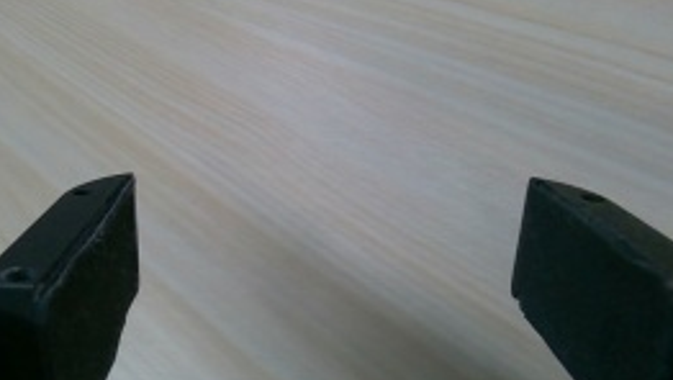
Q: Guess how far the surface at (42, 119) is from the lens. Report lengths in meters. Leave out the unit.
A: 0.189
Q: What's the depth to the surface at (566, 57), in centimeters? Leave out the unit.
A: 15.6
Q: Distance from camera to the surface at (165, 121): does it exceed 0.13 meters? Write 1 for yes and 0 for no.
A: 1
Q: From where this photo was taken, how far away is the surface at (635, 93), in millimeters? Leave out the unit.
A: 148
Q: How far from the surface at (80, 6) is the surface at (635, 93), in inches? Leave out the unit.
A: 7.6
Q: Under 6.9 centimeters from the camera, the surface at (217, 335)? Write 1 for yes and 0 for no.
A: 0
